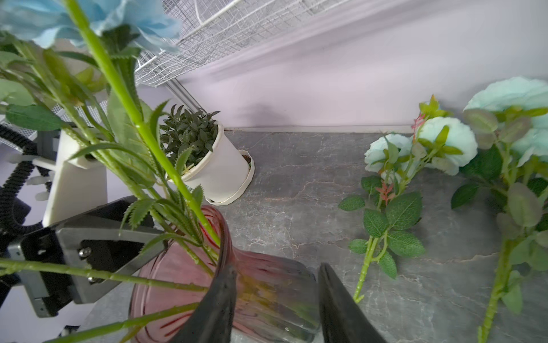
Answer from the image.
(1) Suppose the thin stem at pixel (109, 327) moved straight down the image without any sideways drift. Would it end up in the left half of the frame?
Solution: Yes.
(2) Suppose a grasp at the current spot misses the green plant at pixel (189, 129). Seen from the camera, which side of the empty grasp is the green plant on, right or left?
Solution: Left.
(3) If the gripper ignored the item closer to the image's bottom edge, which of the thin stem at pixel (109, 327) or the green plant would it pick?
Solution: The green plant.
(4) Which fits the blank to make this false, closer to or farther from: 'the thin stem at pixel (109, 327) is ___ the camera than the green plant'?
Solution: Farther from.
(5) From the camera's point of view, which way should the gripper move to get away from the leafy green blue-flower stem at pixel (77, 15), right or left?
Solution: Right.
